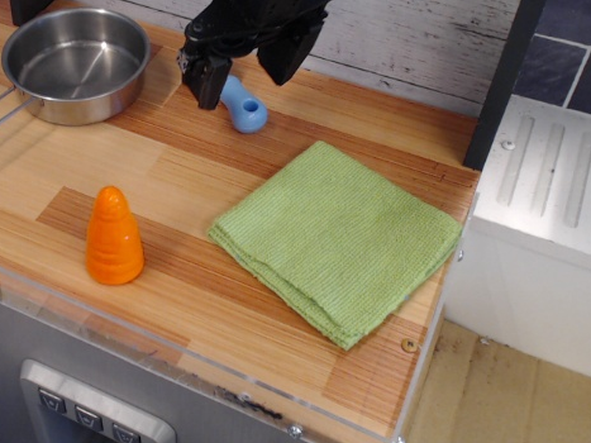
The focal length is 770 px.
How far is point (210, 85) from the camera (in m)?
0.428
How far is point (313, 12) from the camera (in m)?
0.445
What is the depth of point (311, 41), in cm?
45.5
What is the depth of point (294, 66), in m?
0.472
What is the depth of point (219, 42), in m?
0.417
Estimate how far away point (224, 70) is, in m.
0.423
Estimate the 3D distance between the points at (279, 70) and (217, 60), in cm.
7.6
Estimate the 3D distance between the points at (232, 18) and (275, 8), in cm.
2.4
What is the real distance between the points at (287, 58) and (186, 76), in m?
0.063
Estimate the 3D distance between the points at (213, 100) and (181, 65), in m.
0.037
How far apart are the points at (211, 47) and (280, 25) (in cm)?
4.0
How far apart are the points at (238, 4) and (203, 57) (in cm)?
3.5
